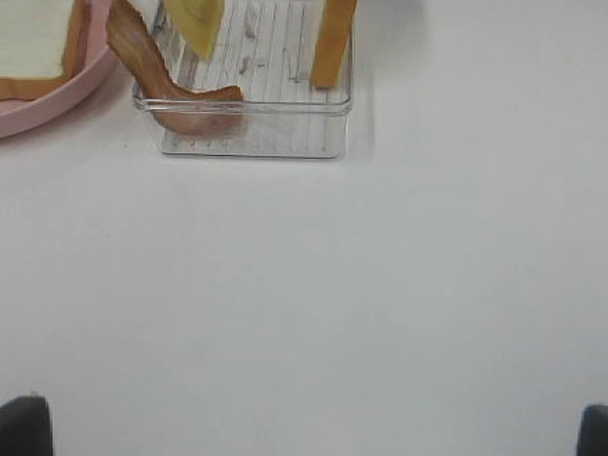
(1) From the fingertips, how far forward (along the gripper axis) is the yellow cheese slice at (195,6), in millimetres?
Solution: Close to 434 millimetres.
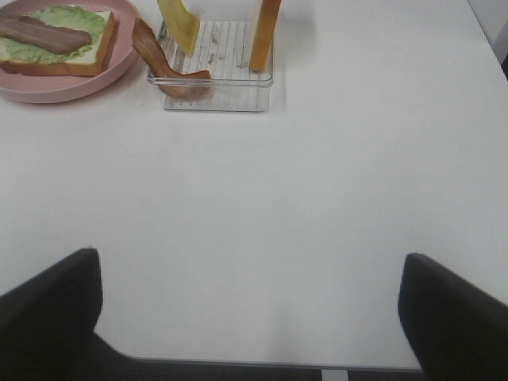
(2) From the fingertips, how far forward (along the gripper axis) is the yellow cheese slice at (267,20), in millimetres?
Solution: Close to 351 millimetres.
